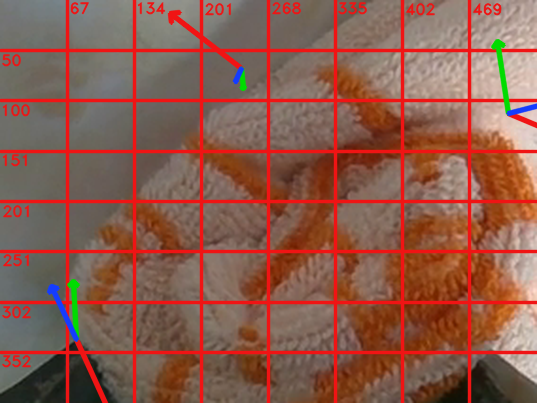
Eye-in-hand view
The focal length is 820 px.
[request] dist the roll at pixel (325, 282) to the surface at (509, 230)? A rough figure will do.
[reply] Around 29mm.
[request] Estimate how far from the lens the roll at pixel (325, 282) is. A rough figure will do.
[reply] 122mm or so.
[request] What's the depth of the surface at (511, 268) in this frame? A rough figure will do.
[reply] Depth: 121mm.
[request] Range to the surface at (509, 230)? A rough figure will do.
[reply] Maybe 122mm.
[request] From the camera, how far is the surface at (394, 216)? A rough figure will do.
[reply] I'd say 124mm.
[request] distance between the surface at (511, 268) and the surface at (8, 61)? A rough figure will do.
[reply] 79mm
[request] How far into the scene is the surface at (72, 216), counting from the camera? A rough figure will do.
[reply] Maybe 134mm.
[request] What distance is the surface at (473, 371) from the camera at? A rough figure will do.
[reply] 118mm or so.
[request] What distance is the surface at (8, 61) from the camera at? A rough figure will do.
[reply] Depth: 115mm.
